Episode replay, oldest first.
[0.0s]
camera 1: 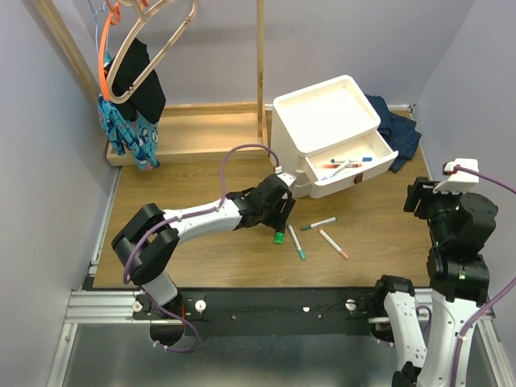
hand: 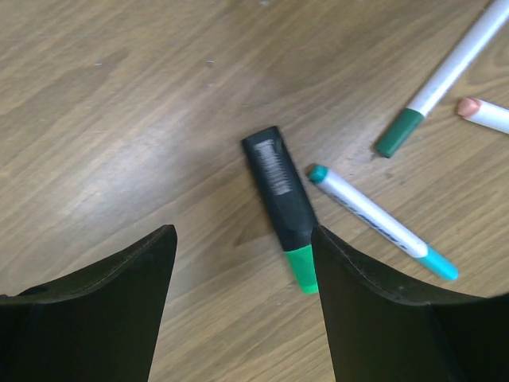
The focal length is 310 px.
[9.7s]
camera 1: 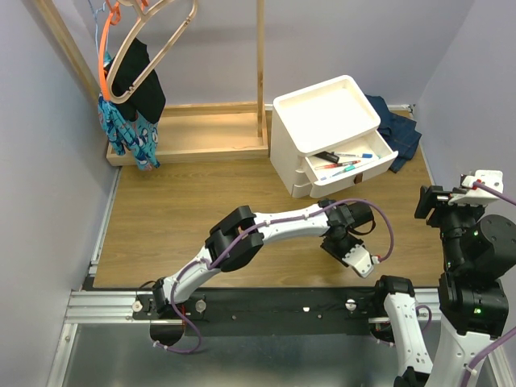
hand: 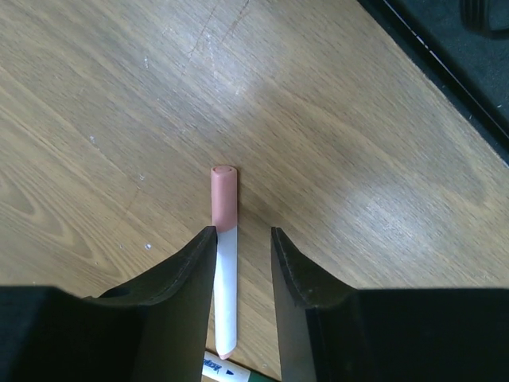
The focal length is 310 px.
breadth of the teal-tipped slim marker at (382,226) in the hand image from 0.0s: 13 millimeters
